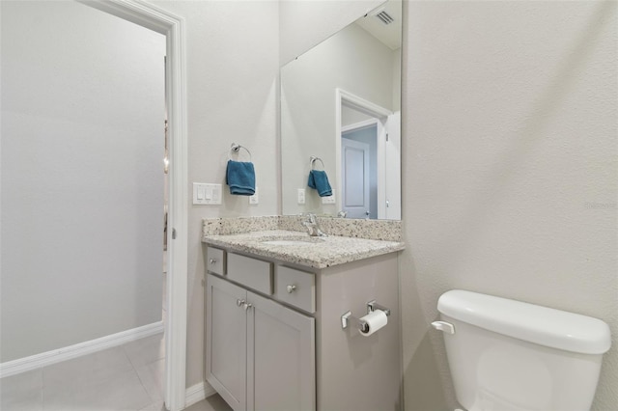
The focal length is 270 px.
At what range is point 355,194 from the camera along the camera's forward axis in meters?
1.49

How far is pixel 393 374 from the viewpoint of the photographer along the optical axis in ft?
3.91

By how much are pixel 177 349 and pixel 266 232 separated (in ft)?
2.62

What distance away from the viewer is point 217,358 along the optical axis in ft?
4.70

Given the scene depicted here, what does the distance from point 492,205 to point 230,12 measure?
1804 mm

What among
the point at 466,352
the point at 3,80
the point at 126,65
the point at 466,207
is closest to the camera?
the point at 466,352

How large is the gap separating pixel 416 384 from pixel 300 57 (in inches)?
75.6

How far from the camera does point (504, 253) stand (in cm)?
97

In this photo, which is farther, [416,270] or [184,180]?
[184,180]

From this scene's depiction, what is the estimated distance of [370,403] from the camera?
1.06 m

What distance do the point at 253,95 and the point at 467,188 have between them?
139 centimetres

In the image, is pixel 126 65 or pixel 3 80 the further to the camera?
pixel 126 65

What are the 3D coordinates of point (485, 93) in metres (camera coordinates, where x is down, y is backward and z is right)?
(-0.42, -1.02, 0.66)

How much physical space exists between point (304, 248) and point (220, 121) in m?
1.00

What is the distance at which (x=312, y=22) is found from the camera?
1704 millimetres

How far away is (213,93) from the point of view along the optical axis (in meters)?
1.60

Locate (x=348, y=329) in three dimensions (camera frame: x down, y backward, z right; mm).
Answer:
(446, -979, 140)

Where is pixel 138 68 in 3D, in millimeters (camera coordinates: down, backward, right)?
(-1128, -2252, -1408)

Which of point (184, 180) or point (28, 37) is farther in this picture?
point (28, 37)

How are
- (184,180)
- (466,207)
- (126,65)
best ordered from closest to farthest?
(466,207) → (184,180) → (126,65)

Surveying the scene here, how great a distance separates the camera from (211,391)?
1.56 metres

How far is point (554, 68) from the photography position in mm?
874

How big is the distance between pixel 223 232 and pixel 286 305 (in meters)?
0.75
